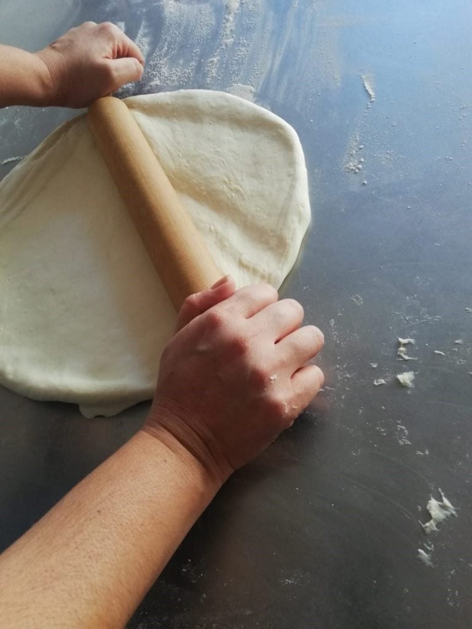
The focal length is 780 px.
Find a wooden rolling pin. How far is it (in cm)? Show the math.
Pixel: (151, 202)
Endpoints: (100, 98), (196, 290)
Size in pixels = sqrt((196 - 100)^2 + (290 - 98)^2) = 215 px
Physical size: about 24.0 cm
Depth = focal length * physical size / size in pixels = 780 * 24.0 / 215 = 87.1 cm
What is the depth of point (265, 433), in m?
0.72
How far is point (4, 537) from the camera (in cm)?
78.8
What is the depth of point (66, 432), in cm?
83.6
